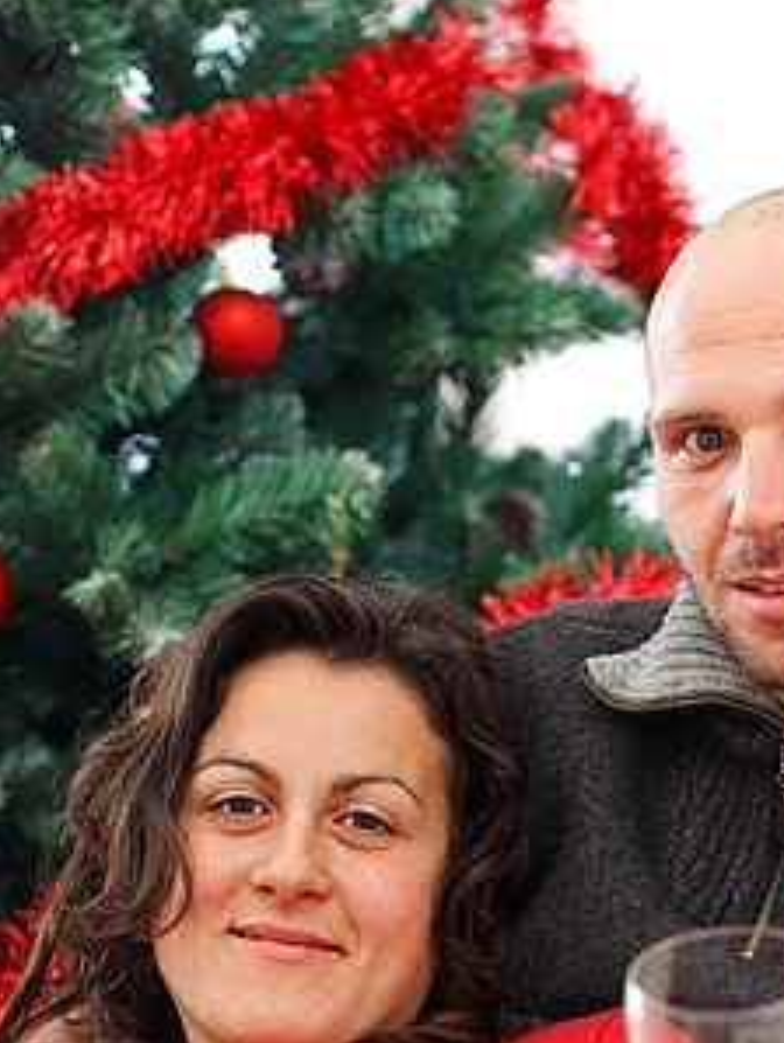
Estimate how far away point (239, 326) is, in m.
2.523
